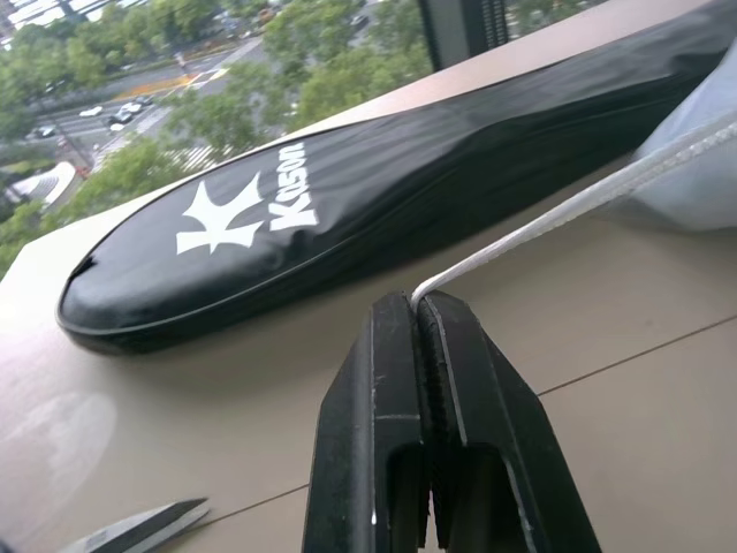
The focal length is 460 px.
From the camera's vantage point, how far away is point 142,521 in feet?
0.675

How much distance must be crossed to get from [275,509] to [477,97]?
0.882 feet

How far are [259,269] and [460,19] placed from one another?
32.39 inches

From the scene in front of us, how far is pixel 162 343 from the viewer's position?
0.288 meters

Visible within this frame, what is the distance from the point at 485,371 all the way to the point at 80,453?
0.272 metres

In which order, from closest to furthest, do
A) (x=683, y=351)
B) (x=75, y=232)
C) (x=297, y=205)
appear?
(x=683, y=351) → (x=297, y=205) → (x=75, y=232)

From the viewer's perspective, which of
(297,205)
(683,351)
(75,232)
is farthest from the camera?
(75,232)

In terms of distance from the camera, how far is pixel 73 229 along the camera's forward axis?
0.521 m

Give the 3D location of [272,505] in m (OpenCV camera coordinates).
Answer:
(-0.042, 0.099, 0.195)

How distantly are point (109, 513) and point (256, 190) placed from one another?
0.647 feet

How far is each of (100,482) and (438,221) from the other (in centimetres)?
22.7

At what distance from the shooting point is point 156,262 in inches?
10.87

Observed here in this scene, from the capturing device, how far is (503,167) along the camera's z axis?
252 mm

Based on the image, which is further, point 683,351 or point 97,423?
point 97,423

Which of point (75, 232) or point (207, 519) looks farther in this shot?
point (75, 232)

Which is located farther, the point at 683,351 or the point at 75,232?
the point at 75,232

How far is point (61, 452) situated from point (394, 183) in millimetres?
244

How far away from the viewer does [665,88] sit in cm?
25.0

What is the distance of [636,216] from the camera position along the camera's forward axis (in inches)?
9.91

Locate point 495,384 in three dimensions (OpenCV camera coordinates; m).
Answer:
(0.018, 0.015, 0.066)

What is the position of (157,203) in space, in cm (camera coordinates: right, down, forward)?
(-16.2, -5.7, 34.8)

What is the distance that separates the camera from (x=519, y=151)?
0.820ft

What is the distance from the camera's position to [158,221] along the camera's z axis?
31.9 centimetres
